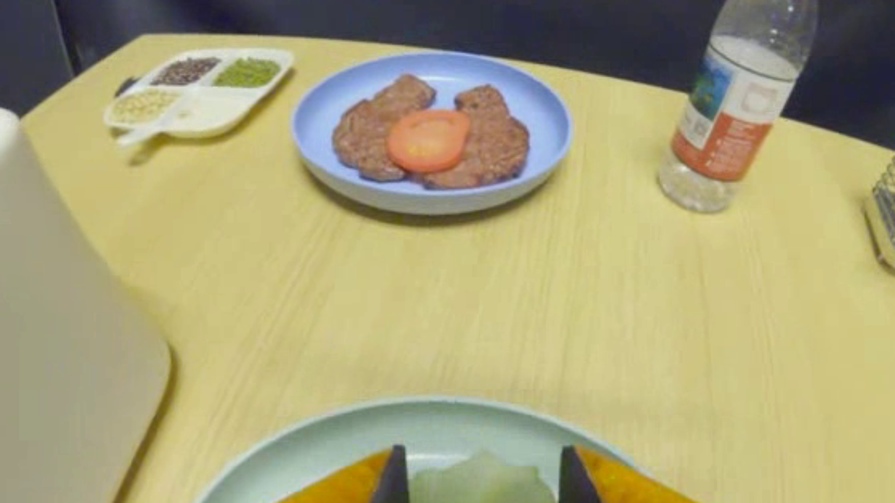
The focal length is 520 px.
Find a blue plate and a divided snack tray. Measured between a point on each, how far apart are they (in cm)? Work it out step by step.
Blue plate: pixel (532, 103), depth ≈ 41.5 cm
Divided snack tray: pixel (197, 90), depth ≈ 39.3 cm
Gap in the image plane ≈ 30.1 cm
Depth gap = 41.5 - 39.3 = 2.2 cm
Total distance = √(gap in the image plane² + depth gap²) = √(30.1² + 2.2²) = 30.2 cm
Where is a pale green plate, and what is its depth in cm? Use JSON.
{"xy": [288, 455], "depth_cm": 17.8}
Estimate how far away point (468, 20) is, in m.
0.595
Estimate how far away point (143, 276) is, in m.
0.256
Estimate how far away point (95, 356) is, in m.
0.142
